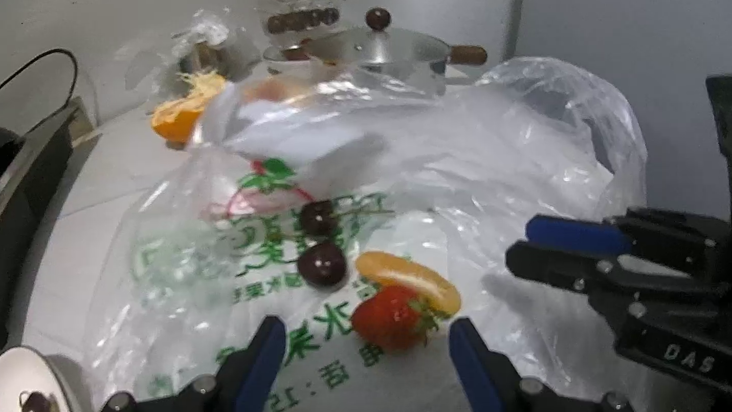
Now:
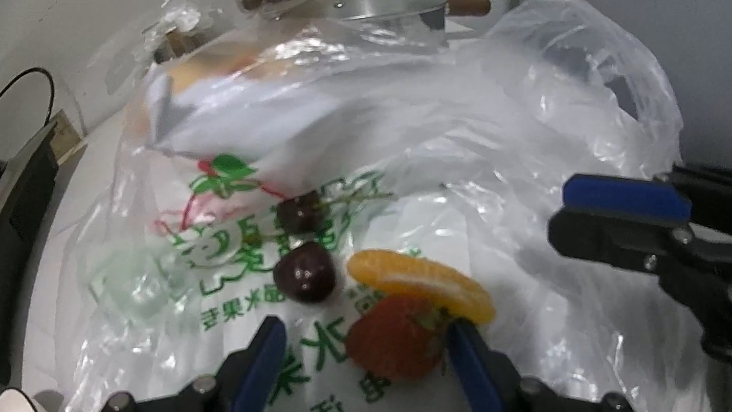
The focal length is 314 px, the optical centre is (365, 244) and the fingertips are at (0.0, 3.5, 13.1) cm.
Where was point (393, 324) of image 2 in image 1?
[388, 308]
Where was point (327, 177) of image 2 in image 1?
[340, 192]
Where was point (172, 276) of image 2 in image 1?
[208, 258]
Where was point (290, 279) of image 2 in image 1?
[311, 267]
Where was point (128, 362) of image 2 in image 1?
[161, 325]
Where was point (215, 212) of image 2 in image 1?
[254, 206]
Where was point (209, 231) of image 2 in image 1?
[241, 225]
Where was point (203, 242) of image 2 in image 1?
[233, 234]
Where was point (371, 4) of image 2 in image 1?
[385, 49]
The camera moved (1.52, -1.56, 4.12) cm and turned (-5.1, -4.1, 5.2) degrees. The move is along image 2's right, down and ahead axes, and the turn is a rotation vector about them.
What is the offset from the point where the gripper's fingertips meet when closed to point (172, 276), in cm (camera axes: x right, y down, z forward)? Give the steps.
Match in image 1: (208, 258)
Lens distortion: too large to triangulate
Depth by eye ~ 12.7 cm
Right of the camera ~ -9.1 cm
Down from the camera ~ 1.5 cm
From the fingertips = (right, down, depth) - fingertips = (-9.1, 1.5, 12.7) - (0.0, 3.5, 13.1) = (-9.1, -2.0, -0.4) cm
Between the fingers? no
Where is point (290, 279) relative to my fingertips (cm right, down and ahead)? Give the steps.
Match in image 1: (311, 267)
Lens distortion: small
Without the rotation = (311, 267) rotated by (5.1, 4.1, -5.2) degrees = (335, 243)
Parallax in x = 335 - 290 = 45 px
Pixels from centre = 335 - 365 = -30 px
Depth = (focal length * move right - pixels from centre * move ahead) / parallax = (314 * 1.52 - (-30) * 4.12) / 45 = (477.28 - (-123.6)) / 45 = 600.88 / 45 = 13.4 cm
Right of the camera = (x - centre x) * depth / focal length = (290 - 365) * 13.4 / 314 = -3.2 cm
Down from the camera = (y - centre y) * depth / focal length = (279 - 244) * 13.4 / 314 = 1.5 cm
From the fingertips = (right, down, depth) - fingertips = (-3.2, 1.5, 13.4) - (0.0, 3.5, 13.1) = (-3.2, -2.0, 0.3) cm
Between the fingers? maybe
